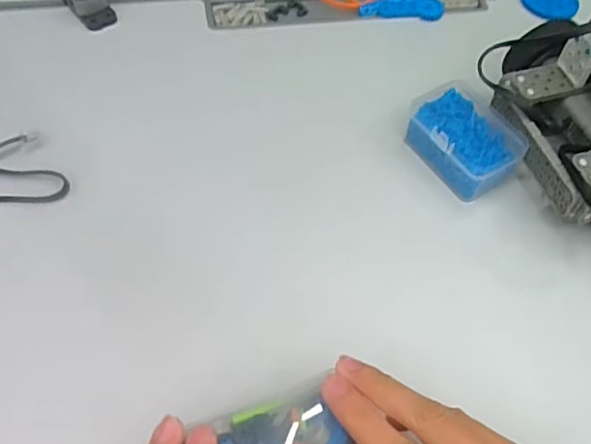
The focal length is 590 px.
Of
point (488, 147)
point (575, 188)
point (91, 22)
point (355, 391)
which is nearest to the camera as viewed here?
point (355, 391)

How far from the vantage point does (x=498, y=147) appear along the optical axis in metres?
0.386

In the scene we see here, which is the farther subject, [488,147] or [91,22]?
[91,22]

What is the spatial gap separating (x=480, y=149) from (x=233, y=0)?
249mm

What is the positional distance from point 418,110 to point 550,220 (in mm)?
115

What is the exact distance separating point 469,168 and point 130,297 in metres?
0.241

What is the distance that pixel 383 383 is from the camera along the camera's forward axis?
26.8cm

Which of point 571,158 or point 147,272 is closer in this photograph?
point 571,158

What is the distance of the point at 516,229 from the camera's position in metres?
0.378

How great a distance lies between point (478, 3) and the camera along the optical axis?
1.666 ft

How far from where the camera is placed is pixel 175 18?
0.482 m

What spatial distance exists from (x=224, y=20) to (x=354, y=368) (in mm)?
325

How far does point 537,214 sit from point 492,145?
55 millimetres

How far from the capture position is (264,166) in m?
0.432

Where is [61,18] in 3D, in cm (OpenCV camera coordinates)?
(-18.1, -15.8, 47.3)

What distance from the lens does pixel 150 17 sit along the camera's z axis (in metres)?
0.482

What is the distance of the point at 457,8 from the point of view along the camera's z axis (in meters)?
0.503

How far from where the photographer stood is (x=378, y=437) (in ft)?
0.831

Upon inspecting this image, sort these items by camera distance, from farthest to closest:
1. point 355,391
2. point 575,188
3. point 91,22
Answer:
1. point 91,22
2. point 575,188
3. point 355,391

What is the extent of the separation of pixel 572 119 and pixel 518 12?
6.26 inches

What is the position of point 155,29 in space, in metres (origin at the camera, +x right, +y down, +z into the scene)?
(-0.110, -0.153, 0.477)

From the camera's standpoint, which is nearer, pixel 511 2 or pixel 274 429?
pixel 274 429

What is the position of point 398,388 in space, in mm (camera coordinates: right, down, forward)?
(47, 76, 263)
